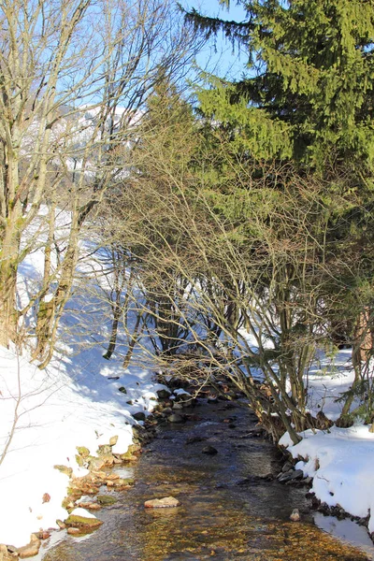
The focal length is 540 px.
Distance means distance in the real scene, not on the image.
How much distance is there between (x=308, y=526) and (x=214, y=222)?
663 centimetres

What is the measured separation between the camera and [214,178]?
11430mm

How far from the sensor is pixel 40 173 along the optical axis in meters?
14.0

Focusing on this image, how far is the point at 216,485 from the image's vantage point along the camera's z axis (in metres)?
9.72

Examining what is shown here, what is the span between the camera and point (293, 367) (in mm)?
11273

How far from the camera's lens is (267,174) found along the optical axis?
11227 millimetres

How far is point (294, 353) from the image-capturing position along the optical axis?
10656mm

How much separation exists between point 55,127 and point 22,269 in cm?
1035

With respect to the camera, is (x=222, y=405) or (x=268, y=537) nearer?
(x=268, y=537)

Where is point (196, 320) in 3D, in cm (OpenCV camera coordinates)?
(21, 85, 1163)

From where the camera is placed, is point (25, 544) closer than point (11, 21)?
Yes

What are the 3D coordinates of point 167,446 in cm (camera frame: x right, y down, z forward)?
(-44, 378, 1240)

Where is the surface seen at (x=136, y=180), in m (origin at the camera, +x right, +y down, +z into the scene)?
(-1.38, -2.74, 14.98)

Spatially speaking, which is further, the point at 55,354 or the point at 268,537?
the point at 55,354

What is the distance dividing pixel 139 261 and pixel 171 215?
3442mm

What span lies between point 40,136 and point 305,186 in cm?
682

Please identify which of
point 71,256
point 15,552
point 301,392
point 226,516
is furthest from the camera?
point 71,256

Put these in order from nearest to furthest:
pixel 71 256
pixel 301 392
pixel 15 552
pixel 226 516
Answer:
1. pixel 15 552
2. pixel 226 516
3. pixel 301 392
4. pixel 71 256

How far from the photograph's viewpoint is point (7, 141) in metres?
12.5

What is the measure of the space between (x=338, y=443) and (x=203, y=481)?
2520 mm

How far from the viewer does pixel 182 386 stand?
1853 cm

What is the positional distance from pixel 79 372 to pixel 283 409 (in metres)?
6.73

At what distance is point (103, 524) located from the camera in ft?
26.2
